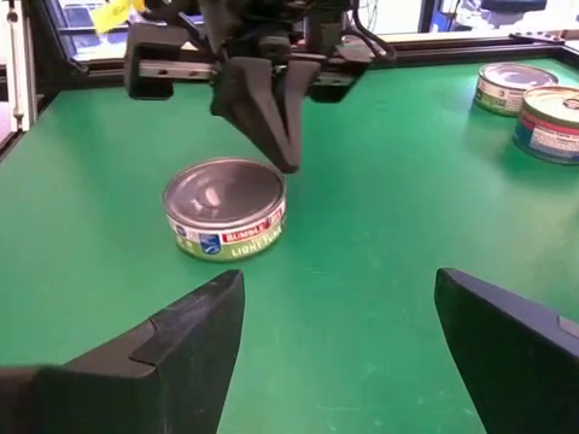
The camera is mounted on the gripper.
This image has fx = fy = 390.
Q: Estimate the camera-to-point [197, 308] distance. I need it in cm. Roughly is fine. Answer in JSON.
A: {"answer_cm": 8}
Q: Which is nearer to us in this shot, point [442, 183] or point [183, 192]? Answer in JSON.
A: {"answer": "point [183, 192]"}
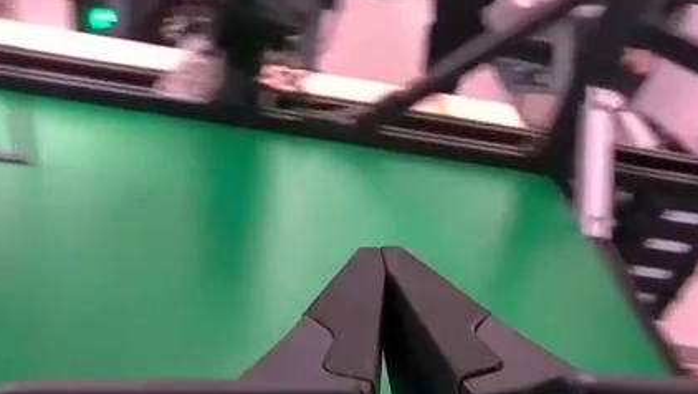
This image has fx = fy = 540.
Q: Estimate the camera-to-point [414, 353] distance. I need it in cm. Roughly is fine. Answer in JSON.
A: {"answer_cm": 8}
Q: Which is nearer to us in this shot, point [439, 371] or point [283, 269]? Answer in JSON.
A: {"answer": "point [439, 371]"}
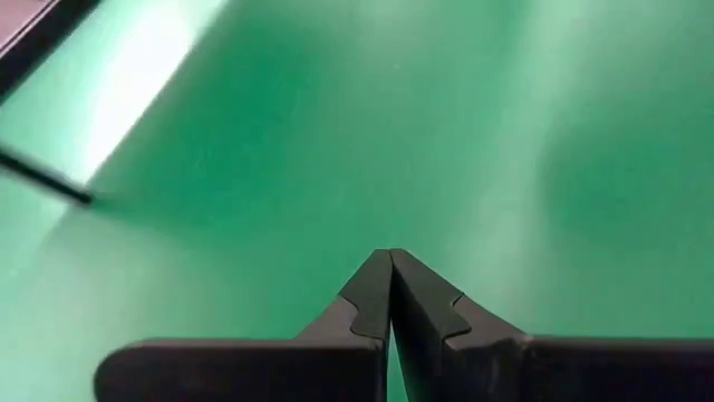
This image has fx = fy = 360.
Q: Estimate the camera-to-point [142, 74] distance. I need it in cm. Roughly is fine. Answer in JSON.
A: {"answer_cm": 31}
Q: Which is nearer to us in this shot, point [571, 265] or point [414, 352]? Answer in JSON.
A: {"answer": "point [414, 352]"}
